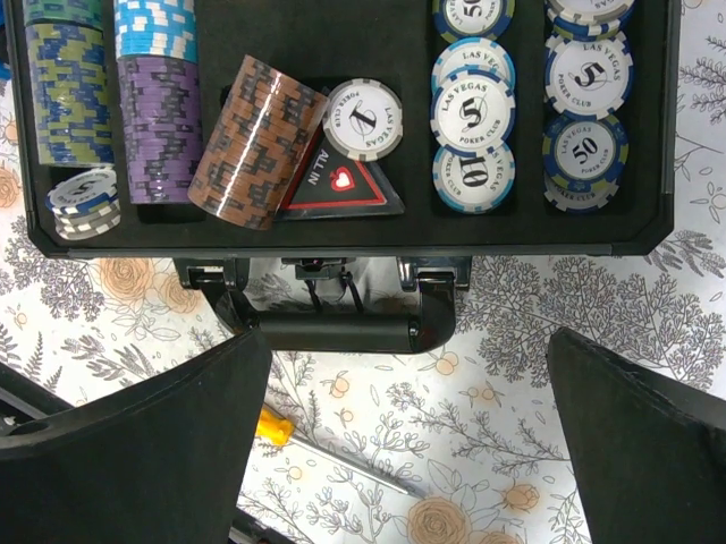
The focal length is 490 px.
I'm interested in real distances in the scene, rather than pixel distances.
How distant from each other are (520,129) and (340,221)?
0.095m

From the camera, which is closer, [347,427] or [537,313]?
[537,313]

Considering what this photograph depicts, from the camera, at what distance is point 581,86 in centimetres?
21.5

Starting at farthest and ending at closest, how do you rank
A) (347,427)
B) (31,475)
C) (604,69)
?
(347,427)
(604,69)
(31,475)

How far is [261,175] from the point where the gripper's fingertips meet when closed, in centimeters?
10.9

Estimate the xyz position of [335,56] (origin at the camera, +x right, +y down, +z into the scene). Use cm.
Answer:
(-1.3, -10.1, 23.3)

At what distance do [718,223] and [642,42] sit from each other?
109mm

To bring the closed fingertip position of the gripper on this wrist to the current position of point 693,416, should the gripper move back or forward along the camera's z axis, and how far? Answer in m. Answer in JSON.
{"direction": "back", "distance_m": 0.076}

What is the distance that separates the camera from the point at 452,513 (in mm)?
299

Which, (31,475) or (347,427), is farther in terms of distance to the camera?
(347,427)

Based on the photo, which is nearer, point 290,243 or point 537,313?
point 290,243

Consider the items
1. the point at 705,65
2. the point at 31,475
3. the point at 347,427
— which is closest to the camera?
the point at 31,475

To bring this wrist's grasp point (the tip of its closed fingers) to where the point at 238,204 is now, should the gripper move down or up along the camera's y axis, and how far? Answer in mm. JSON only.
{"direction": "up", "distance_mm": 49}

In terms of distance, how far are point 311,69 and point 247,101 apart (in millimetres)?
44

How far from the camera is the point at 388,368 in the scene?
0.982 feet

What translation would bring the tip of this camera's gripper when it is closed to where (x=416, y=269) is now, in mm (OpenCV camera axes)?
(13, -21, 93)

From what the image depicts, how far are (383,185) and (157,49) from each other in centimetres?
12.3

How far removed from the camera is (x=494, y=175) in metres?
0.232

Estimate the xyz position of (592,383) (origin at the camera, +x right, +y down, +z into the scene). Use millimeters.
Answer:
(52, 25, 107)

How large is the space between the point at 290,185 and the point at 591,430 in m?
0.183

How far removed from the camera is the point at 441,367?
0.291 metres

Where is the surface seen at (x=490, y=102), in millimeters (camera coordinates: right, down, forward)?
(59, -78, 222)

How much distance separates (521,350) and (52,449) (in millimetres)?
251

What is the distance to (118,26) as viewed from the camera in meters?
0.244

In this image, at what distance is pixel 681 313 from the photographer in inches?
9.95

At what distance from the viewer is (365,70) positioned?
231mm

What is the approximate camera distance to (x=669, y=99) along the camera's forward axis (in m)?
0.198
